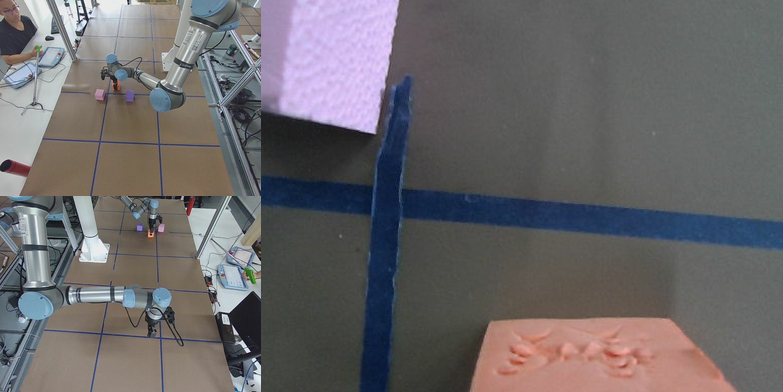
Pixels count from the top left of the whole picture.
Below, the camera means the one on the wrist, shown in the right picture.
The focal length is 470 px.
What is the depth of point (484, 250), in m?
0.161
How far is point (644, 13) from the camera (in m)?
0.161
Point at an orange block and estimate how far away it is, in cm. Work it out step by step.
Position in the image: (603, 370)
Opposite edges: (474, 372), (721, 372)
Apparent span = 721 − 474 = 247 px
Physical span ≈ 6.2 cm
Depth = focal length × physical span / apparent span = 470 × 6.2 / 247 = 11.8 cm
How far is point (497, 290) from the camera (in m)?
0.161
